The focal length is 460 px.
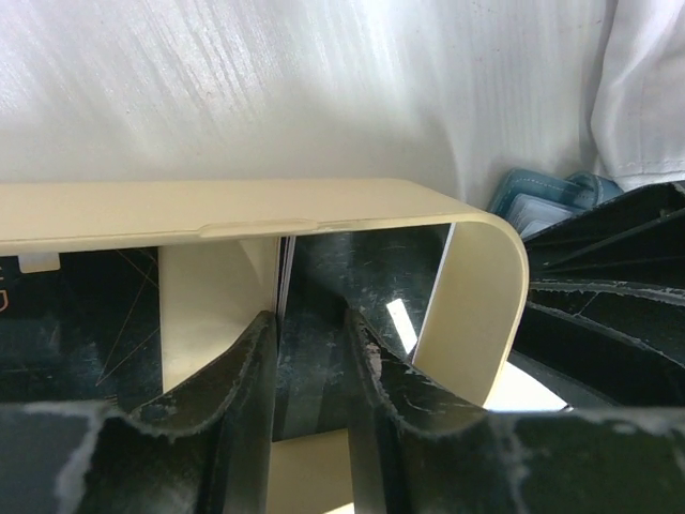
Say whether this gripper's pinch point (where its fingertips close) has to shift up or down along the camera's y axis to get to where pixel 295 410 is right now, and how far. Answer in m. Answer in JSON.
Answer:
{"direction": "down", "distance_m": 0.035}

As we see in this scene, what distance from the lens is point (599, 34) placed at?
7.15 inches

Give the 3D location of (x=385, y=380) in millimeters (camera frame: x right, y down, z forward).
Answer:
(8, 23, 87)

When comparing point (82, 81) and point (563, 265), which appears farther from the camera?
point (563, 265)

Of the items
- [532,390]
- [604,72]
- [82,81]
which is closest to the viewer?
[82,81]

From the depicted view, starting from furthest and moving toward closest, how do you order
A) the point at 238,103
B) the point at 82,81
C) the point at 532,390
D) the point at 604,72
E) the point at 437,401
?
the point at 532,390 → the point at 604,72 → the point at 238,103 → the point at 82,81 → the point at 437,401

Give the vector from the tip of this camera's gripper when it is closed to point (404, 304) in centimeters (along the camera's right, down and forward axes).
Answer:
(3.2, -0.2, 1.3)

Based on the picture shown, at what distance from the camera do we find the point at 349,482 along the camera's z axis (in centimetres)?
16.0

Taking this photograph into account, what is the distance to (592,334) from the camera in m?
0.139

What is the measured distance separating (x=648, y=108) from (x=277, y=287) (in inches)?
6.38

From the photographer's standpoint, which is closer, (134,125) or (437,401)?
(437,401)

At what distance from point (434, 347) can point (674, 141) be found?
4.91 inches

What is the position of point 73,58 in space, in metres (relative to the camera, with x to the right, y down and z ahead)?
(-0.059, -0.044, 0.098)

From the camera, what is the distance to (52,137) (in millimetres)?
102

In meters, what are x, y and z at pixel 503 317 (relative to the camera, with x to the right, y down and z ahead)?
(0.052, 0.019, 0.152)

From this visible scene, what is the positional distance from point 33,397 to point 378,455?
0.100 meters

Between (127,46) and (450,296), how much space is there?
12.4 cm

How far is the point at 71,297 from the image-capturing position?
0.109 m

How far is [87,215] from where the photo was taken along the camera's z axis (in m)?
0.087

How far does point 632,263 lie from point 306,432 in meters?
0.122

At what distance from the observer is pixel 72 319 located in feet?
0.366

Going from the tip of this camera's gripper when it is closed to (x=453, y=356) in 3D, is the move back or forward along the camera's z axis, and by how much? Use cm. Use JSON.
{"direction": "forward", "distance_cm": 2.1}

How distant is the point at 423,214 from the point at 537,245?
7.9cm

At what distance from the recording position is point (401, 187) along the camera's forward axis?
146mm

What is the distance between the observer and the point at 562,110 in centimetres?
18.9

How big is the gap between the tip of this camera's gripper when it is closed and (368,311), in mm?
21

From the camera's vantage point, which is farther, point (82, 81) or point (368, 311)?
point (368, 311)
